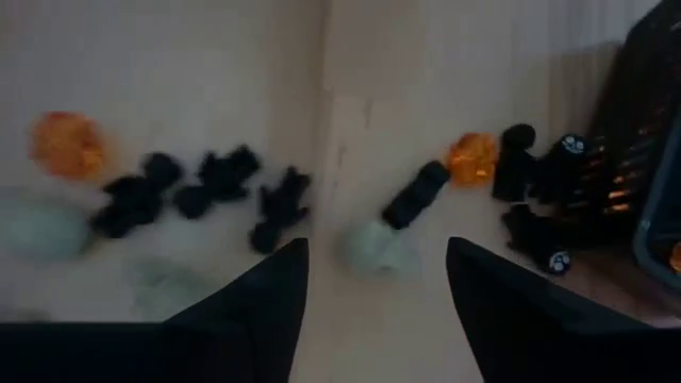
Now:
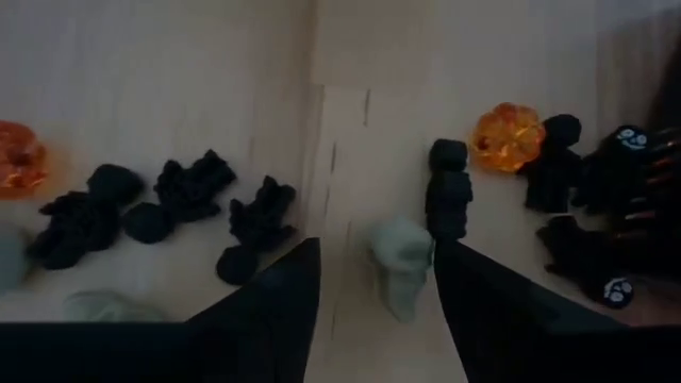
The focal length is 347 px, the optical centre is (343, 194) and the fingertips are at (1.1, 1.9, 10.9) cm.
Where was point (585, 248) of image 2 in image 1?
[537, 230]
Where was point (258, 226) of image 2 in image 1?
[280, 207]
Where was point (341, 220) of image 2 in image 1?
[346, 205]
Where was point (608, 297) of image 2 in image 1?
[552, 267]
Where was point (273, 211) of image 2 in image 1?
[293, 195]
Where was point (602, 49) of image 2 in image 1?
[554, 68]
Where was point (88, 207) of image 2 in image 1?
[145, 188]
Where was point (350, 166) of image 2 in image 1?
[354, 161]
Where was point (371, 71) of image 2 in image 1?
[372, 82]
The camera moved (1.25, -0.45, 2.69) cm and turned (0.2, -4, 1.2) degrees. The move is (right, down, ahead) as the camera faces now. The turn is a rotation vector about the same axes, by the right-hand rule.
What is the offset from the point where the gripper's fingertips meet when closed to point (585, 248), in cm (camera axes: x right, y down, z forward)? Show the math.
Same point in image 1: (537, 230)
Lens distortion: small
Corrected for the turn = (537, 230) rotated by (-0.2, 4, -1.2) degrees = (571, 228)
Shift in y = 228 − 248 = -20 px
Pixels from centre = 228 − 194 = 34 px
Depth = (focal length × move down − pixels from centre × move ahead) / shift = (347 × (-0.45) − 34 × 2.69) / (-20) = (-156.15 − 91.46) / (-20) = -247.61 / (-20) = 12.4 cm
Right of the camera ≈ 8.8 cm
Down from the camera ≈ 2.0 cm
From the fingertips = (right, down, depth) − fingertips = (8.8, 2.0, 12.4) − (1.1, 1.9, 10.9) = (7.7, 0.1, 1.5) cm
Is that point where the fingertips would close? no
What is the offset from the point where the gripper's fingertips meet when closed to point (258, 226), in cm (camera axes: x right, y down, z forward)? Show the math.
Same point in image 1: (280, 207)
Lens distortion: small
Corrected for the turn = (280, 207) rotated by (-0.2, 4, -1.2) degrees = (305, 209)
Shift in x = 305 − 258 = 47 px
Pixels from centre = 305 − 343 = -38 px
Depth = (focal length × move right − pixels from centre × move ahead) / shift = (347 × 1.25 − (-38) × 2.69) / 47 = (433.75 − (-102.22)) / 47 = 535.97 / 47 = 11.4 cm
Right of the camera = (x − centre x) × depth / focal length = (258 − 343) × 11.4 / 347 = -2.8 cm
Down from the camera = (y − centre y) × depth / focal length = (226 − 194) × 11.4 / 347 = 1.1 cm
From the fingertips = (right, down, depth) − fingertips = (-2.8, 1.1, 11.4) − (1.1, 1.9, 10.9) = (-3.9, -0.8, 0.5) cm
Is that point where the fingertips would close? maybe
